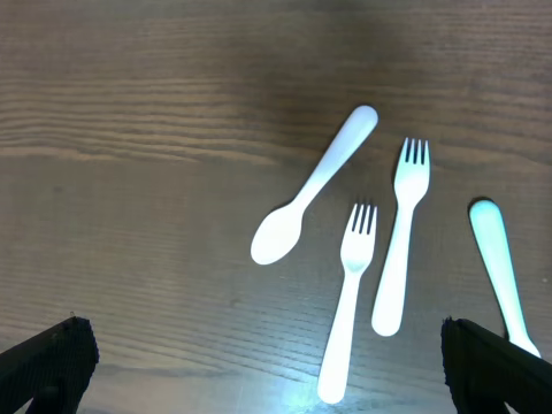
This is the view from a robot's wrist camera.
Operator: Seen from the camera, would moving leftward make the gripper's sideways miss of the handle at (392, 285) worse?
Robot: yes
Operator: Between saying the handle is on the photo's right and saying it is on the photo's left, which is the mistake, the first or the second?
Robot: the second
